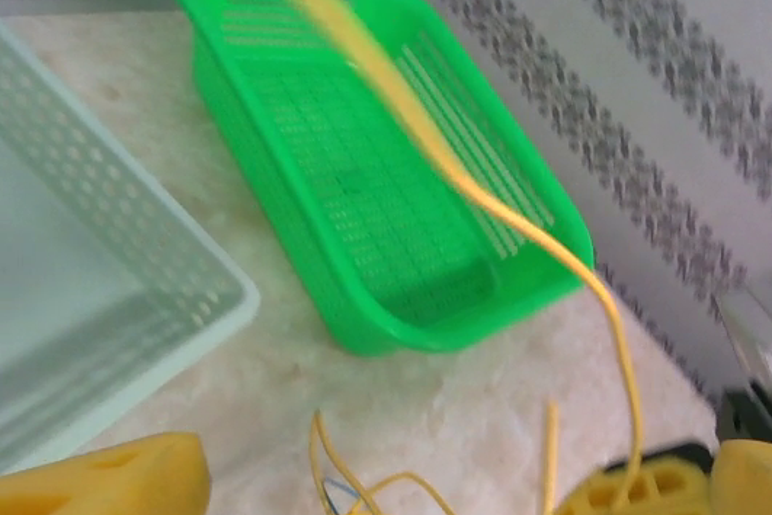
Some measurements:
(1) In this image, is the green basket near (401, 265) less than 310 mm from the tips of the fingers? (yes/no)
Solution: no
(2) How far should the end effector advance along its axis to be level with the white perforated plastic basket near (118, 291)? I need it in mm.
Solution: 238 mm
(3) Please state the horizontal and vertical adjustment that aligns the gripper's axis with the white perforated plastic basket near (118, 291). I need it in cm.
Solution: left: 21.3 cm, down: 10.3 cm
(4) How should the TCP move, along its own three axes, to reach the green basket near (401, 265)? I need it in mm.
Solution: left: 50 mm, down: 153 mm, forward: 374 mm
